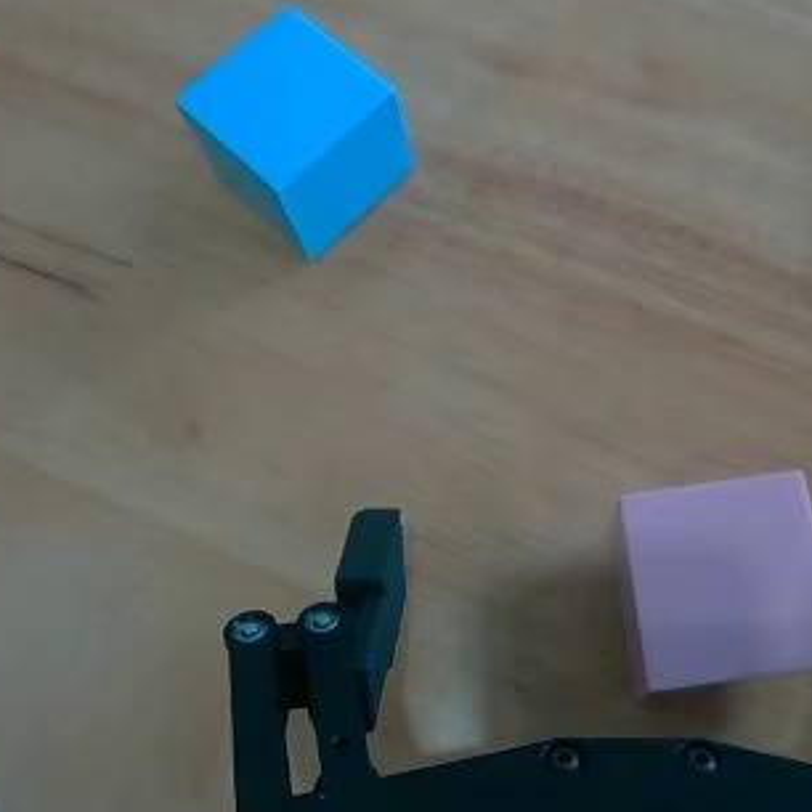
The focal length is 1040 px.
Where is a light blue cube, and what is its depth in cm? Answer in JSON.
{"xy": [295, 120], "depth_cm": 19.4}
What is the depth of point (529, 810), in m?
0.100
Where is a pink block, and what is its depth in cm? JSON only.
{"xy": [725, 574], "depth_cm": 15.7}
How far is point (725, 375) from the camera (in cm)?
20.6
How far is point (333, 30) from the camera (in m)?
0.239
